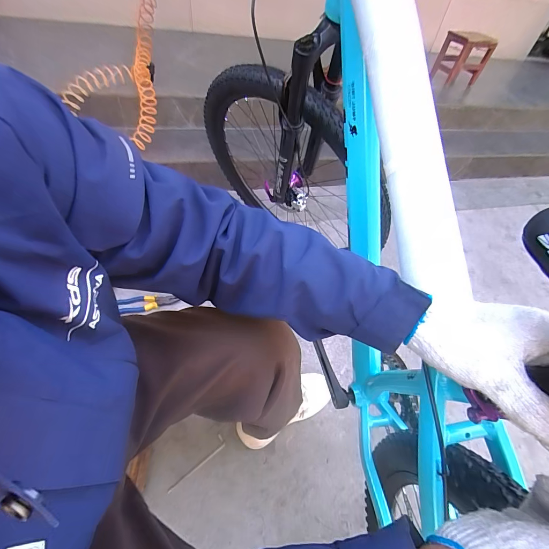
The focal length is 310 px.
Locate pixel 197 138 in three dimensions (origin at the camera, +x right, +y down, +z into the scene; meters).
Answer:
(-0.365, -0.646, 1.460)

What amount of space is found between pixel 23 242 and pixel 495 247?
5.486ft

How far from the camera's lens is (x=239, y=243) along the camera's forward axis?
32.0 centimetres

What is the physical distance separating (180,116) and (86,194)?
148.1cm

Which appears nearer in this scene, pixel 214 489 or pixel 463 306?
pixel 463 306

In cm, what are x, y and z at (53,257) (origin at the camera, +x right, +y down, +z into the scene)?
(-15.4, -1.2, 21.4)

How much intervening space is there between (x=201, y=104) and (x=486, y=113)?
1.435m

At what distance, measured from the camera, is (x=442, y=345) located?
25.3 centimetres

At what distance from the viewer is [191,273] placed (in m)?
0.303

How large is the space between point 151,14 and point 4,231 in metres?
2.260

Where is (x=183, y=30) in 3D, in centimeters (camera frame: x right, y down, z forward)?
(-63.7, -170.7, 215.3)

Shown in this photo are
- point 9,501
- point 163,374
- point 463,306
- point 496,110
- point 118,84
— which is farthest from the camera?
point 496,110

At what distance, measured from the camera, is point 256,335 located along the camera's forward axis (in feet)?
1.296

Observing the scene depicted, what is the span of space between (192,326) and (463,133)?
1836 millimetres

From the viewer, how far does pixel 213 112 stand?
0.946 meters

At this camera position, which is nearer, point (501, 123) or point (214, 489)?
point (214, 489)

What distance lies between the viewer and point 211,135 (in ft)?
3.463

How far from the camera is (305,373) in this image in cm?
90.3

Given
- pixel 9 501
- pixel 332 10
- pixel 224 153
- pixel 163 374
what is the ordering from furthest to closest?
1. pixel 224 153
2. pixel 332 10
3. pixel 163 374
4. pixel 9 501

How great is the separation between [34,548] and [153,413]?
0.233 metres

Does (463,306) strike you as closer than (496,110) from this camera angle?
Yes

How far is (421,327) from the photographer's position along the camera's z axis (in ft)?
0.883

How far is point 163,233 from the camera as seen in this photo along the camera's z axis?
282 mm
